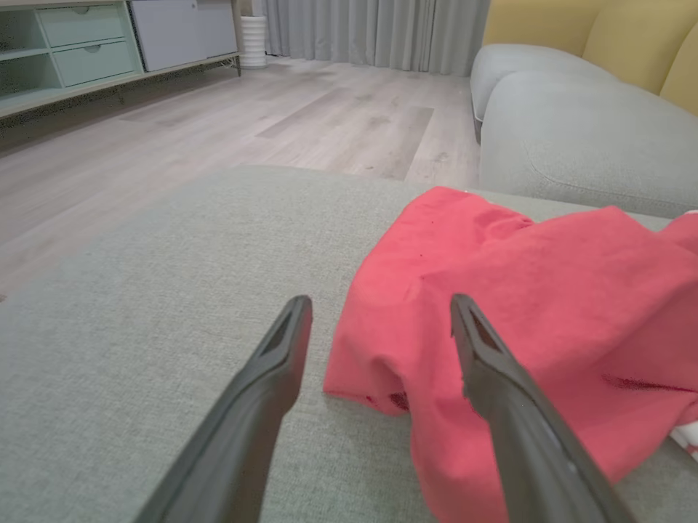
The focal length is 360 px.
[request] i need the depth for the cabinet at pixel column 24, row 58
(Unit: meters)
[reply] The camera is 1.520 m from the cabinet at pixel column 24, row 58.
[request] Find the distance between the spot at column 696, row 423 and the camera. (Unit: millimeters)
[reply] I'd say 146 mm.
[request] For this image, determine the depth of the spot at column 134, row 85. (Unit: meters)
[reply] Roughly 2.326 m from the viewpoint.
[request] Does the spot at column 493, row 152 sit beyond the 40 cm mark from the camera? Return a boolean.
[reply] true
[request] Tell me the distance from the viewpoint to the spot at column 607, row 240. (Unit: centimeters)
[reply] I'd estimate 16.2 cm.
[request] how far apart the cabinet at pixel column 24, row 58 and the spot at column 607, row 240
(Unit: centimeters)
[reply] ~215.8 cm
